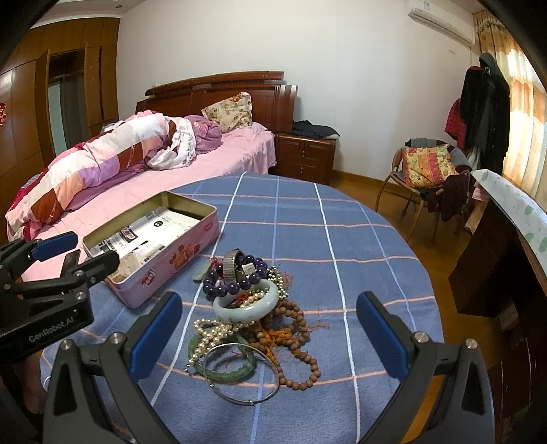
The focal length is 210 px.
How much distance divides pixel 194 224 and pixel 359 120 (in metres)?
2.013

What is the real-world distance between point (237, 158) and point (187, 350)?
3.737 ft

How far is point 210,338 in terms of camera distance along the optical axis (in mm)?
180

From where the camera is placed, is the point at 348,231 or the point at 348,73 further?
the point at 348,73

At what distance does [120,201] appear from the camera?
0.720 metres

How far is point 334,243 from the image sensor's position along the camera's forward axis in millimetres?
330

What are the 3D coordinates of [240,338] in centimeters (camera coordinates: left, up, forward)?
(2.6, -10.4, 18.9)

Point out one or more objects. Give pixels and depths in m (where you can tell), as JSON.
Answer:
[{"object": "pale jade bangle", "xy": [246, 301]}, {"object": "blue checked tablecloth", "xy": [308, 232], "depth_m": 0.353}, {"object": "open pink tin", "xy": [154, 239], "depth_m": 0.319}, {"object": "green bangle", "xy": [225, 368]}, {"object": "thin silver ring bangle", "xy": [246, 375]}, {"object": "metal watch band", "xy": [231, 261]}]

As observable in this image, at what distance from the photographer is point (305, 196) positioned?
44.5 cm

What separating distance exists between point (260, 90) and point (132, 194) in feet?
4.995

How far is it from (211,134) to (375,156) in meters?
1.614

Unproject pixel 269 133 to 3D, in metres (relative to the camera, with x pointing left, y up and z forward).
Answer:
(-0.023, 0.878, 1.684)

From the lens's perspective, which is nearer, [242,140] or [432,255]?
[432,255]

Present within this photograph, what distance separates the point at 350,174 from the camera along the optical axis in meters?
2.034

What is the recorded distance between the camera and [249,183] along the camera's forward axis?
18.98 inches

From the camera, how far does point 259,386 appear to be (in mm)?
159

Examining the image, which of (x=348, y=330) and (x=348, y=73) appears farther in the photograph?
(x=348, y=73)

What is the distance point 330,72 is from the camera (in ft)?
4.891
